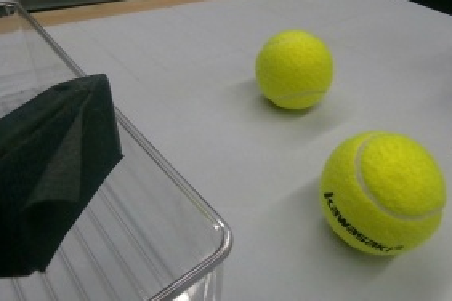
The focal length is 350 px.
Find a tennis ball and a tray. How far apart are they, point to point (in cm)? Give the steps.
Tennis ball: pixel (380, 184), depth ≈ 16.3 cm
Tray: pixel (145, 248), depth ≈ 18.3 cm
Gap across the image ≈ 12.4 cm
Depth gap = 18.3 − 16.3 = 2.0 cm
Total distance = √(gap across the image² + depth gap²) = √(12.4² + 2.0²) = 12.6 cm
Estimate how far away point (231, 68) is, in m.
0.354
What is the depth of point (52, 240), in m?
0.063
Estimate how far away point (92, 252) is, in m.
0.178
